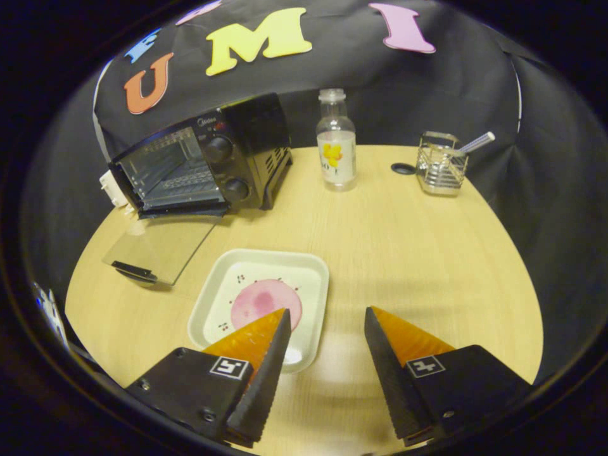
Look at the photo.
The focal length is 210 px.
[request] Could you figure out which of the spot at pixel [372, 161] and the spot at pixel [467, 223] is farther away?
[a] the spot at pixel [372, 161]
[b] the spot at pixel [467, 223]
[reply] [a]
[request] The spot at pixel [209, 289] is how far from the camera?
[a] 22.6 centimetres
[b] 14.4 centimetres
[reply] [a]
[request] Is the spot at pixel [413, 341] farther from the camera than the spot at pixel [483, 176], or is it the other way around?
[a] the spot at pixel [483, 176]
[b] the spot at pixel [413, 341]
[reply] [a]
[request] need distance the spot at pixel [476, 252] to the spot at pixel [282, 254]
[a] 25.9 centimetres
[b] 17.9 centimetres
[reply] [a]
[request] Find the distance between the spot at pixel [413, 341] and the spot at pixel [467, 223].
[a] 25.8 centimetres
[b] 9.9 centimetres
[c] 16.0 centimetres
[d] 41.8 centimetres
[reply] [a]
